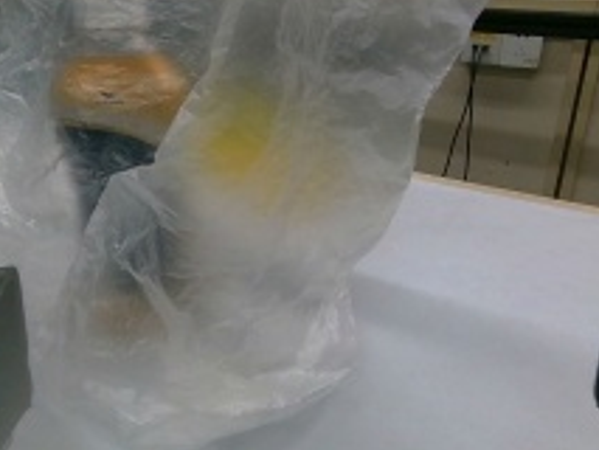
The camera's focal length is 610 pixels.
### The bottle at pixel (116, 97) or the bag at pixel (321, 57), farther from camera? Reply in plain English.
Farther: the bottle

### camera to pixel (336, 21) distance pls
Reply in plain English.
I'd estimate 8.3 in.

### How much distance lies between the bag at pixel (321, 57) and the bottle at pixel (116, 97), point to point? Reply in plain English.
Close to 3.5 in.

